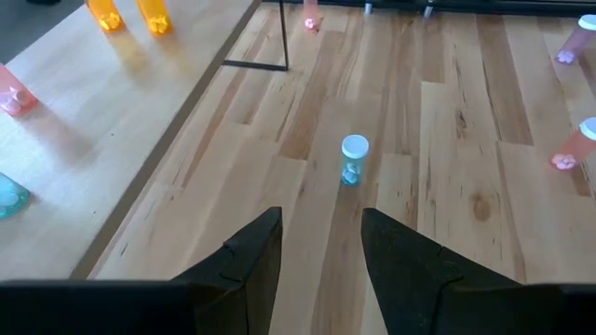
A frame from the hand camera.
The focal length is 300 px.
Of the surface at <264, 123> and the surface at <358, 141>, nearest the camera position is the surface at <358, 141>.
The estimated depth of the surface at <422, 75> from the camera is 44.8 centimetres.
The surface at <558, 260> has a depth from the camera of 28.4 centimetres.
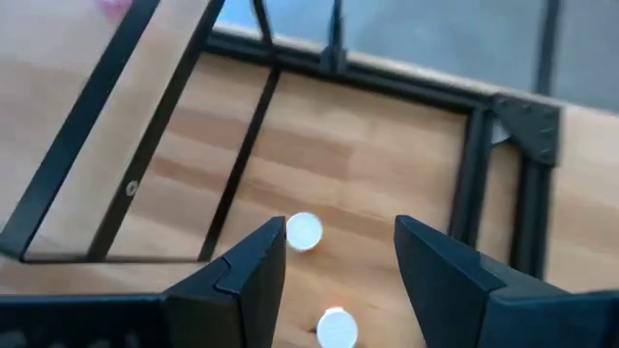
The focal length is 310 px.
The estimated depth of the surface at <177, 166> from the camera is 30.6 centimetres.
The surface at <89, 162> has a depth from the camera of 14.8 centimetres.
